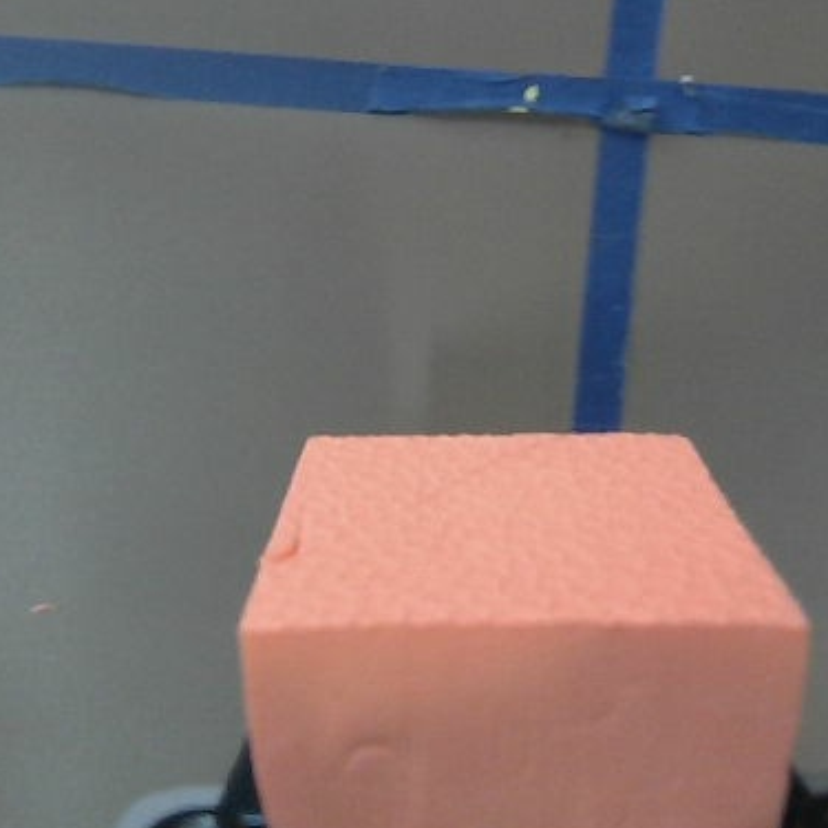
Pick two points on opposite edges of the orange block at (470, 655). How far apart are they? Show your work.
Physical size ≈ 6.1 cm
Opposite edges: (241, 655), (807, 655)
Size in pixels = 807 - 241 = 566 px
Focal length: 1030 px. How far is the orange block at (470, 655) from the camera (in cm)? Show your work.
Depth = focal length · physical size / size in pixels = 1030 · 6.1 / 566 = 11.1 cm
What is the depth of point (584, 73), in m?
0.200
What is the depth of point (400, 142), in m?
0.202
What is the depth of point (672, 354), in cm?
20.6
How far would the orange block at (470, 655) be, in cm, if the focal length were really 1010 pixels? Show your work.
Depth = focal length · physical size / size in pixels = 1010 · 6.1 / 566 = 10.9 cm
